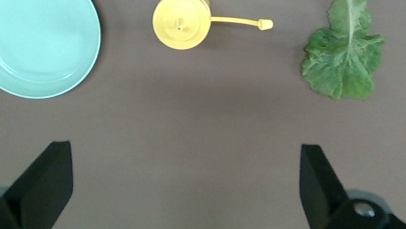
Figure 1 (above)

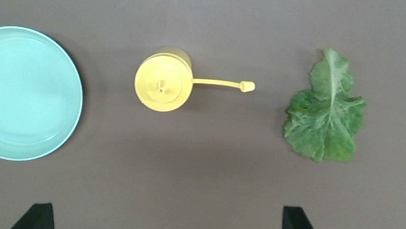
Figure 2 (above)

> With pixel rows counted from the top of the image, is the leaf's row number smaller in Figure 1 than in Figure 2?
yes
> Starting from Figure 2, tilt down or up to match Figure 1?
down
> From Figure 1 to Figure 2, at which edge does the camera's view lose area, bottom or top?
bottom
